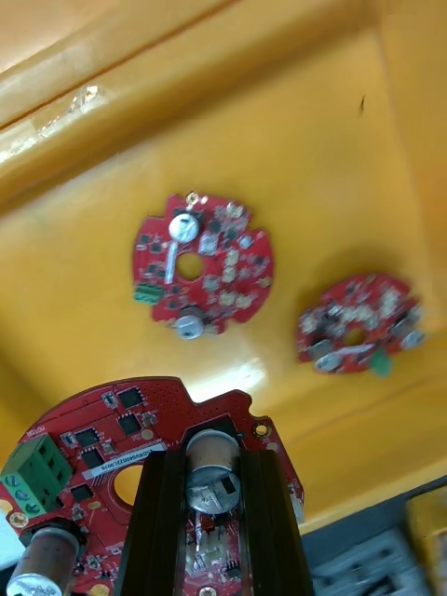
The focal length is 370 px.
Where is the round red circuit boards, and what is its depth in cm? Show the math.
Pixel: (234, 271)
Edges: (133, 271), (273, 258)
Span in pixels = √((273 − 133)² + (271 − 258)²) = 141 px
Physical span ≈ 9.0 cm
Distance = focal length × physical span / span in pixels = 370 × 9.0 / 141 = 23.6 cm
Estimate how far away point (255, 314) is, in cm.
24.3
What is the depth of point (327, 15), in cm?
15.9
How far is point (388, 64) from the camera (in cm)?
20.6
